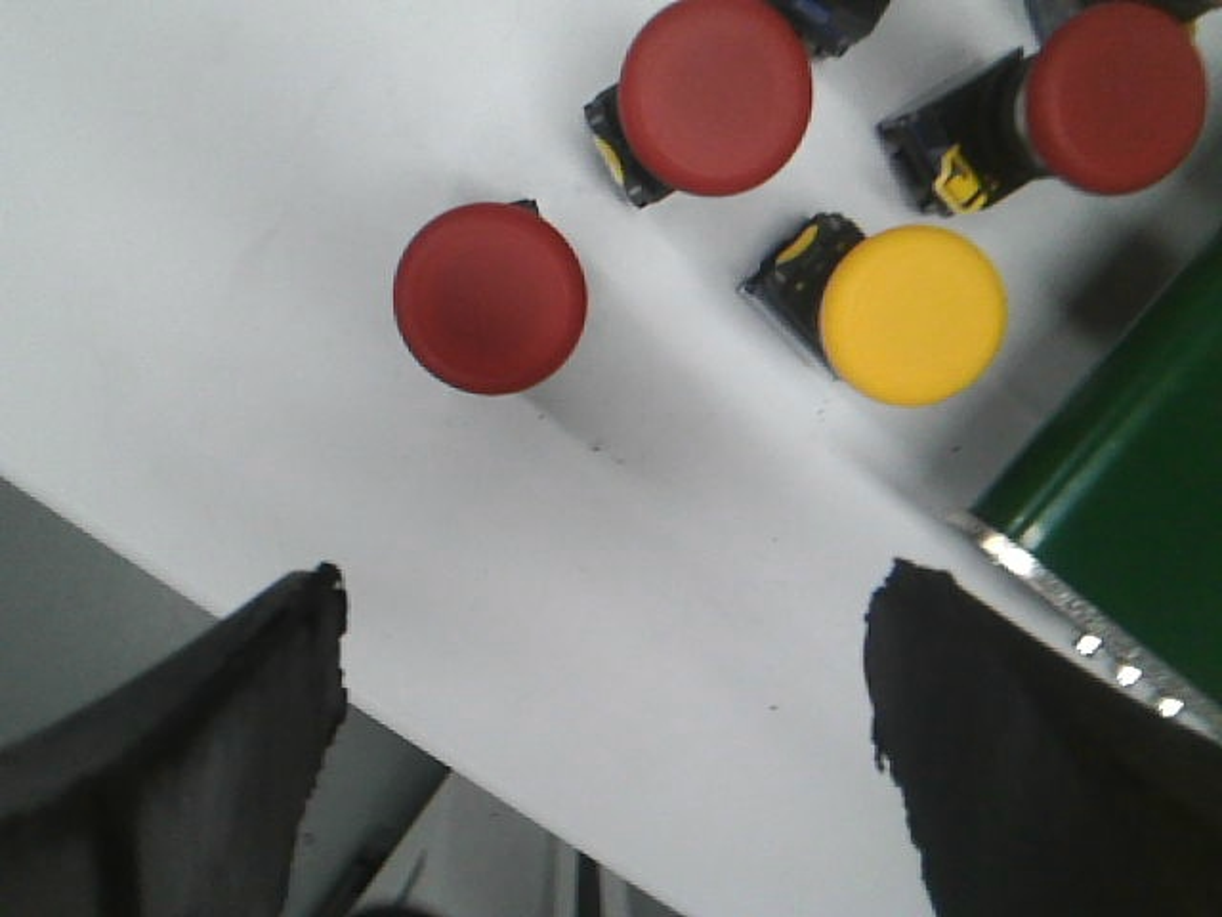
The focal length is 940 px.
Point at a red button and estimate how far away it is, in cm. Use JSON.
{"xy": [715, 81], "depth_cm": 18.2}
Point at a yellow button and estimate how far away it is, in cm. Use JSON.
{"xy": [913, 300], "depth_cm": 19.4}
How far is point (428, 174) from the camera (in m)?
0.253
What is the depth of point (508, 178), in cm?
25.5
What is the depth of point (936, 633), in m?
0.114
